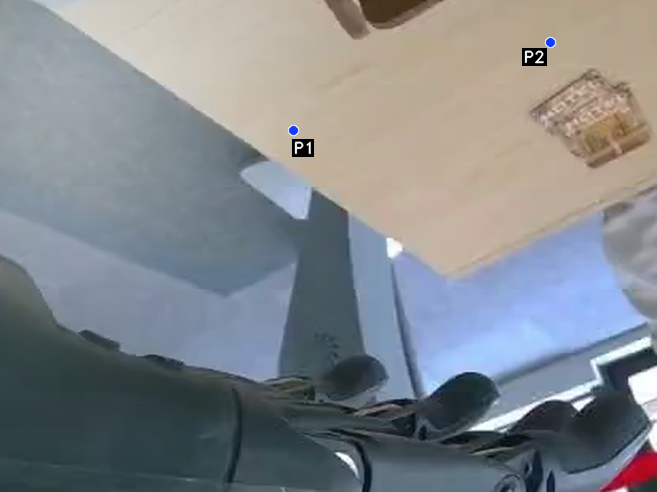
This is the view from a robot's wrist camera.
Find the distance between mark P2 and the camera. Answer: 1.4 ft.
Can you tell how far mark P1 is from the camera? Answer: 1.5 ft.
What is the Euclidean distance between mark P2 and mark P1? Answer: 0.6 ft.
